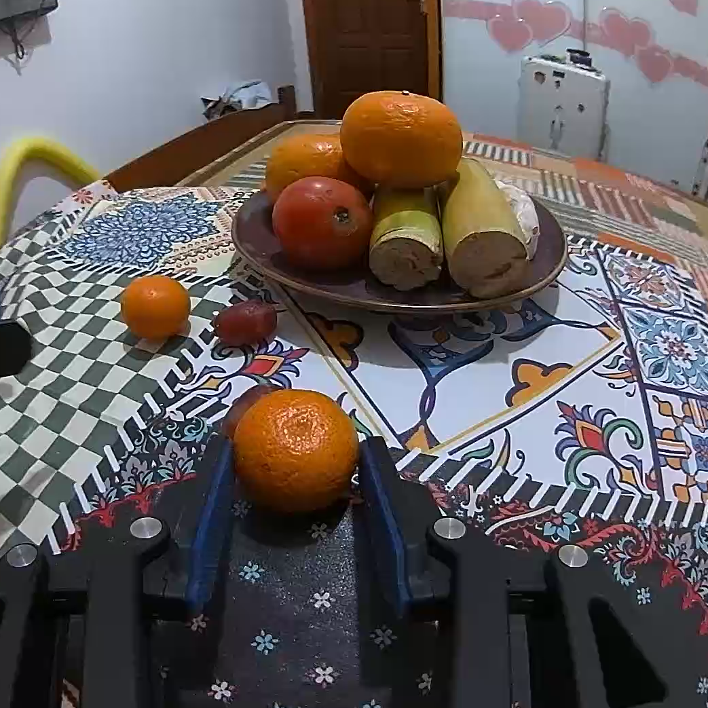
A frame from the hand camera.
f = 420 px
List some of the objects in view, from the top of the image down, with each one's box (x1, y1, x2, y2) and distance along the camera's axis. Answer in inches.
1. white suitcase: [517, 52, 610, 160]; 45.8 in
2. brown wooden chair: [105, 86, 297, 191]; 33.7 in
3. brown plate: [232, 191, 567, 314]; 9.1 in
4. dark red grape: [213, 300, 277, 346]; 7.2 in
5. dark red grape: [221, 384, 279, 440]; 6.2 in

